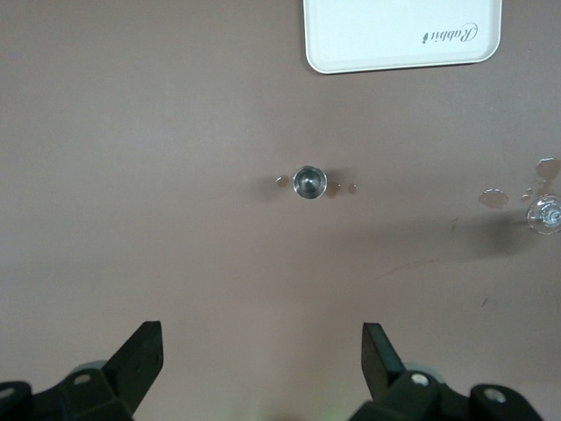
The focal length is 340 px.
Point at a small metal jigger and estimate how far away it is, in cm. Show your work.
Pixel: (308, 183)
Edges: (293, 177), (326, 188)
Size in pixels = √((326 − 293)² + (188 − 177)²) = 35 px
Actual size ≈ 6.1 cm
Depth = focal length × actual size / size in pixels = 340 × 6.1 / 35 = 59.3 cm
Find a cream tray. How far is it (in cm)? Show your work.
Pixel: (351, 45)
Edges: (305, 37), (500, 37)
Size in pixels = 500 − 305 = 195 px
Actual size ≈ 31.2 cm
Depth = focal length × actual size / size in pixels = 340 × 31.2 / 195 = 54.4 cm
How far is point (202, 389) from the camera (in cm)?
68.1
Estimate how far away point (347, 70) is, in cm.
56.0
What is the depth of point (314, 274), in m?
0.628
